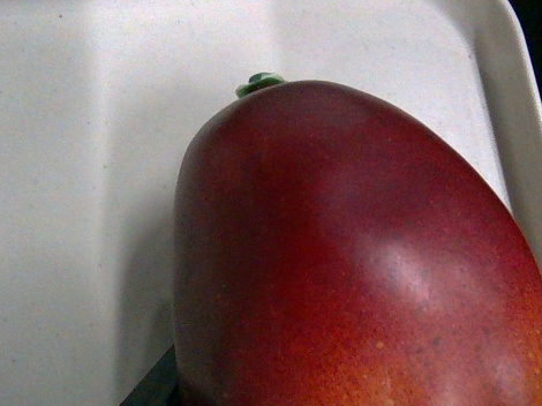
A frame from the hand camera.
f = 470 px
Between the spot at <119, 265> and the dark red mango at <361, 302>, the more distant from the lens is the spot at <119, 265>.
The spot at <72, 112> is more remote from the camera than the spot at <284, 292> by 0.060 m.
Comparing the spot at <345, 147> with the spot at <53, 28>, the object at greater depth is the spot at <53, 28>.
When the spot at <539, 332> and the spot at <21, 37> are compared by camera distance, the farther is the spot at <21, 37>.
